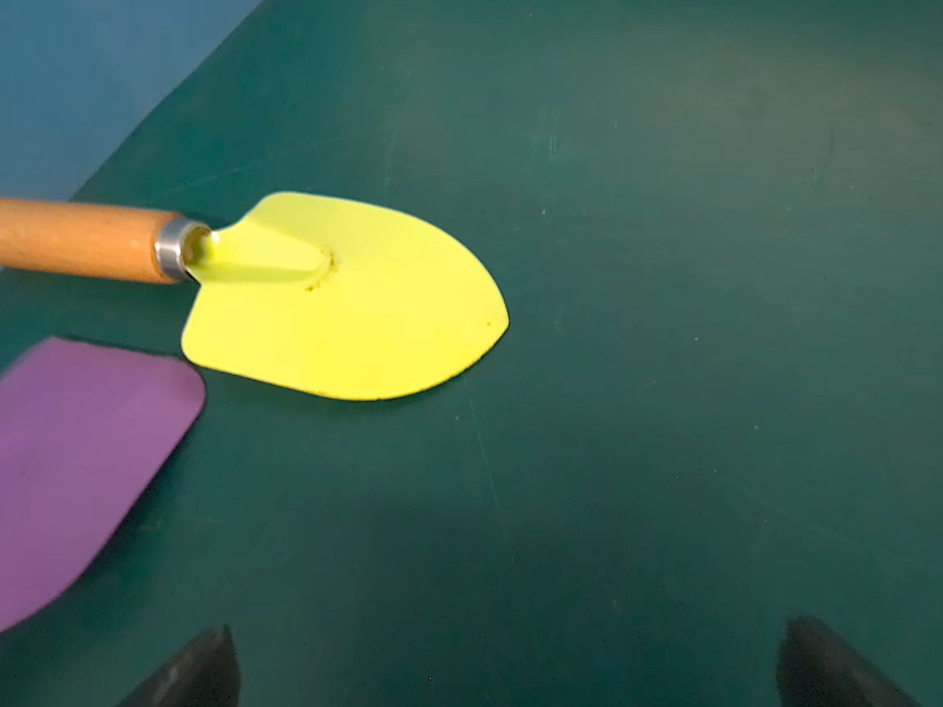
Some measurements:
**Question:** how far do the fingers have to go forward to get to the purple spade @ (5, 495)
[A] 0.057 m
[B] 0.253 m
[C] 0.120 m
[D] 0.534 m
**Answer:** A

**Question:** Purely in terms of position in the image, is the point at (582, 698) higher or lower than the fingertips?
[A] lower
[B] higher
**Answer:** A

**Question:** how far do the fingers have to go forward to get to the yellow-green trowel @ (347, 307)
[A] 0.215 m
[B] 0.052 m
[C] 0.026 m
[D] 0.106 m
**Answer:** D

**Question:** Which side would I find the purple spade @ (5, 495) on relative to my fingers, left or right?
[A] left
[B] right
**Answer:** A

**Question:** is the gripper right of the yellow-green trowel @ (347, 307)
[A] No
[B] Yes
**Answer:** B

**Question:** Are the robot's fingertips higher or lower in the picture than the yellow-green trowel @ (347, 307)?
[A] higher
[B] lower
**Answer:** B

